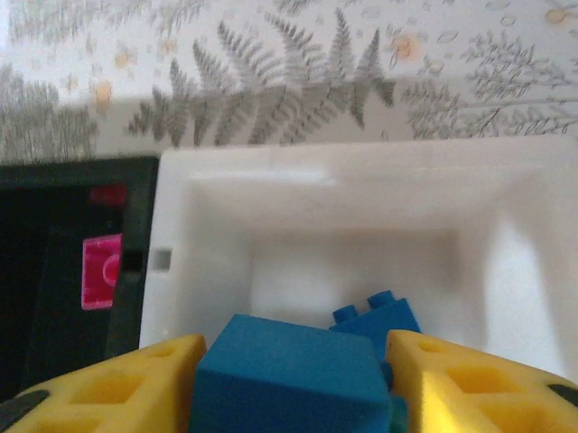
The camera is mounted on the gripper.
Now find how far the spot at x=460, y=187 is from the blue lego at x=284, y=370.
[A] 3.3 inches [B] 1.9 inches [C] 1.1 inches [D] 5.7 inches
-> [A] 3.3 inches
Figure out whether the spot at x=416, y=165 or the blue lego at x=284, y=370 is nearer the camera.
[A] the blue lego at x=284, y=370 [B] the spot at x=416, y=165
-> [A] the blue lego at x=284, y=370
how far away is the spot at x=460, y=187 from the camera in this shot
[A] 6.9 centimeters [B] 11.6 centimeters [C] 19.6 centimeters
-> [B] 11.6 centimeters
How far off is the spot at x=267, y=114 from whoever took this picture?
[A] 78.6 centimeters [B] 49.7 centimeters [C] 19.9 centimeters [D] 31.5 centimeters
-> [C] 19.9 centimeters
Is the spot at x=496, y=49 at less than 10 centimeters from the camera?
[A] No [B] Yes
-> [A] No
